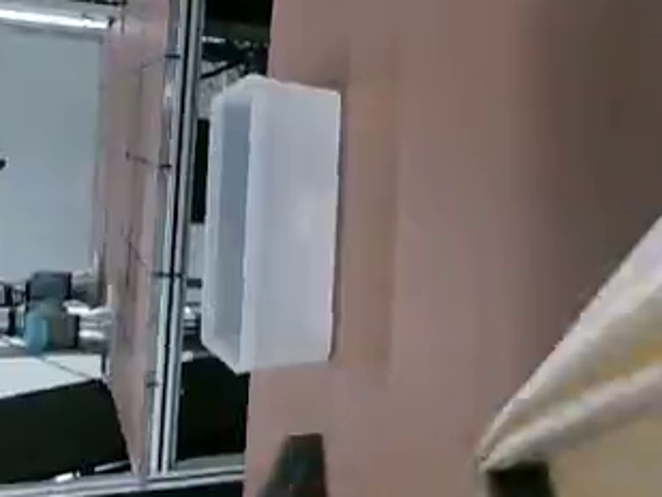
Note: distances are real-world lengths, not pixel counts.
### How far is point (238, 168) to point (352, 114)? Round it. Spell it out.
Nine inches.

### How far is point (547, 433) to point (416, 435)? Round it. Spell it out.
Twenty-three inches.

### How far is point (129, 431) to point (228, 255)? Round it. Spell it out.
Forty-six inches.

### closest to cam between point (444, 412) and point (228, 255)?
Point (444, 412).

